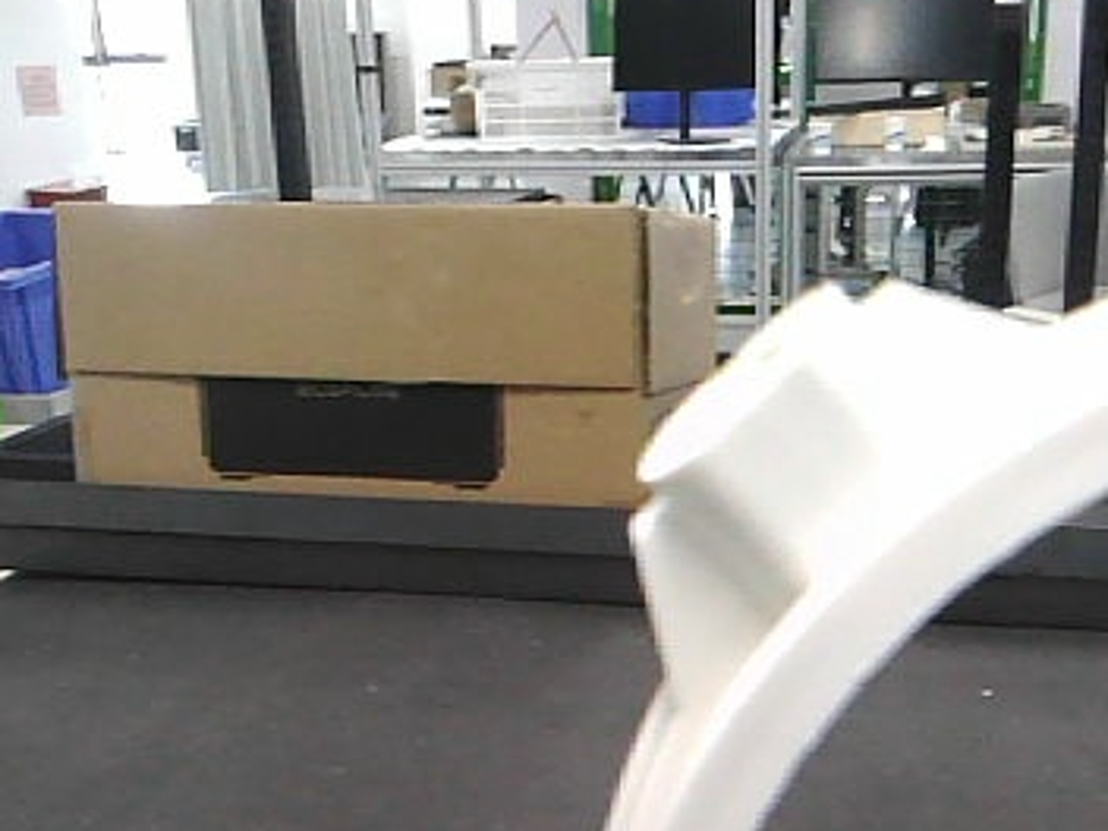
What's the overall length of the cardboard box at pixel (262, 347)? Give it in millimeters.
487 millimeters
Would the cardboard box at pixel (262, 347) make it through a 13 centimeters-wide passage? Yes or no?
No
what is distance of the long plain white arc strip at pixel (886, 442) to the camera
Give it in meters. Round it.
0.09 meters
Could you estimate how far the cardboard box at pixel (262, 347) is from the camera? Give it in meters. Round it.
1.14 meters
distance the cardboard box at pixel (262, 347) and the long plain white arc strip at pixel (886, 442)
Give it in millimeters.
1096 millimeters
